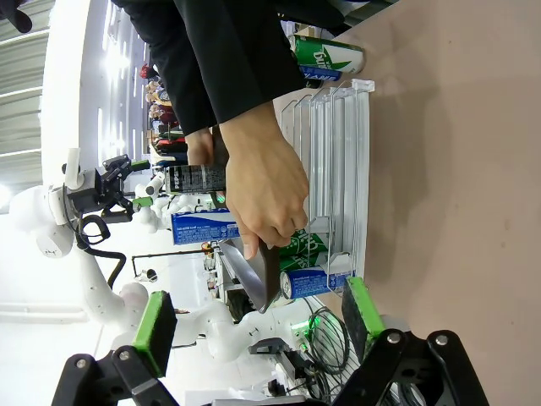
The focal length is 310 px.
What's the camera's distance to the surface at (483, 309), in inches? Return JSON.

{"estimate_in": 11.5}

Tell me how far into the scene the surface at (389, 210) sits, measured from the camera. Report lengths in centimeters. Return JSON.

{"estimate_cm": 46.2}

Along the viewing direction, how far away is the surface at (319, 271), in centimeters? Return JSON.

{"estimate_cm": 53.8}

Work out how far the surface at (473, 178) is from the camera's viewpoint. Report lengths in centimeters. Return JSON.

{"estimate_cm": 30.4}

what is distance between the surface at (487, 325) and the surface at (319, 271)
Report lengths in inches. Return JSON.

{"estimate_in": 12.1}

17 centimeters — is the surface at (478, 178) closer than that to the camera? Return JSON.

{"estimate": false}

